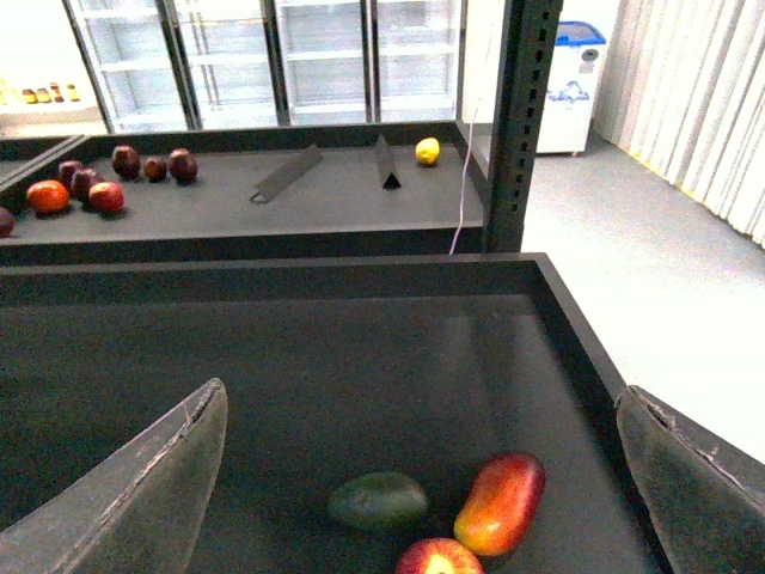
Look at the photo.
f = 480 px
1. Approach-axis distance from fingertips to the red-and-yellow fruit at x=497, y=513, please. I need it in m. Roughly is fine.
0.21 m
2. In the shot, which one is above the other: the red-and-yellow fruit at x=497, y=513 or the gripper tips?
the gripper tips
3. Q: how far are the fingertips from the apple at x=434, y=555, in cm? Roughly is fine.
37 cm
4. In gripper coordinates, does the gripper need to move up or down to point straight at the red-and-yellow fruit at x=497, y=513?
down
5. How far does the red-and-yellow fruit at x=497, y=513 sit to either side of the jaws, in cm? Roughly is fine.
10 cm right
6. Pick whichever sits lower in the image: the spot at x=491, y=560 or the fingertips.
the spot at x=491, y=560
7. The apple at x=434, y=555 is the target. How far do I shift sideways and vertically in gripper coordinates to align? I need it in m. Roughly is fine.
0.04 m right and 0.33 m down
